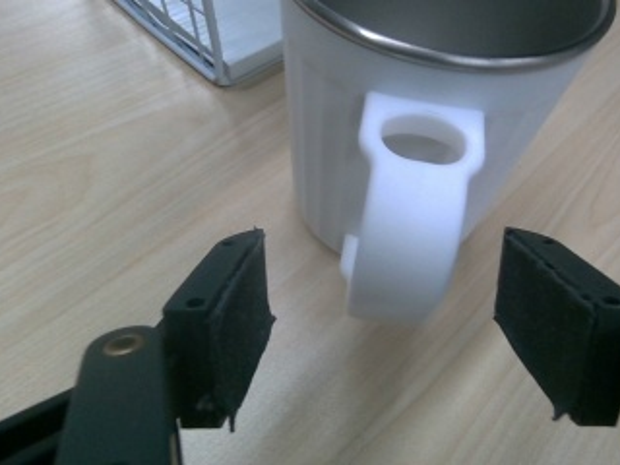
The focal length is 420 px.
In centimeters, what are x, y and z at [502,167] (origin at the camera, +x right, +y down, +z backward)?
(5.9, -2.0, -12.5)

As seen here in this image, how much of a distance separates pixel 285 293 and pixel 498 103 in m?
0.102

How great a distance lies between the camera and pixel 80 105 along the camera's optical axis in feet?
0.709

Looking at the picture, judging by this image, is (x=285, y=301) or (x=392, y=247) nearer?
(x=392, y=247)

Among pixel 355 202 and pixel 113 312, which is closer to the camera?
pixel 355 202

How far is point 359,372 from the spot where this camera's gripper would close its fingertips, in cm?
5.6

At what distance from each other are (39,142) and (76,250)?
65 millimetres

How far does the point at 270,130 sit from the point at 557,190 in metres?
0.144

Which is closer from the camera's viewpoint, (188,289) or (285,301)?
(188,289)

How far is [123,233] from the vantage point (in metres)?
0.178

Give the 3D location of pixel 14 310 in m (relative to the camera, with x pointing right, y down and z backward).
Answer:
(-0.106, 0.028, -0.160)

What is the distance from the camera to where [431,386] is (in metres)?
0.147

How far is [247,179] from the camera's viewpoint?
194mm

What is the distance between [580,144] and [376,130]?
17.5 centimetres

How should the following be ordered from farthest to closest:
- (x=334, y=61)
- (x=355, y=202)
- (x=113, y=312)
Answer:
(x=113, y=312) > (x=355, y=202) > (x=334, y=61)

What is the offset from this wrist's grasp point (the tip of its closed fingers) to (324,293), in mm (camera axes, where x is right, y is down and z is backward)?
(-13, 16, -53)

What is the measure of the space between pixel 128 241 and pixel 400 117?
12.6 cm

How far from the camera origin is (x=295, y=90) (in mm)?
124

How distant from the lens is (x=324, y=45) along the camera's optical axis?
100 mm

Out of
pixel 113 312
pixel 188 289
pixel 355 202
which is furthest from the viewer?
pixel 113 312

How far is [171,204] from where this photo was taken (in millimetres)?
186

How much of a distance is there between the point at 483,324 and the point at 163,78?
7.83 inches

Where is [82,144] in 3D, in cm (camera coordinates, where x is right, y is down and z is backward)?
(-10.5, -4.1, -20.3)

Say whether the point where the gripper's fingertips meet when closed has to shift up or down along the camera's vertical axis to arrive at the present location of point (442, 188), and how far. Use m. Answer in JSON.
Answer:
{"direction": "up", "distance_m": 0.017}

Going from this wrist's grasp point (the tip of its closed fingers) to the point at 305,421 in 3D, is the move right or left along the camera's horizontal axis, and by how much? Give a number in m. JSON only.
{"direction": "left", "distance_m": 0.020}

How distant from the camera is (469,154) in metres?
0.093

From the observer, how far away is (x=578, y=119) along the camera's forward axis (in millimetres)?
223
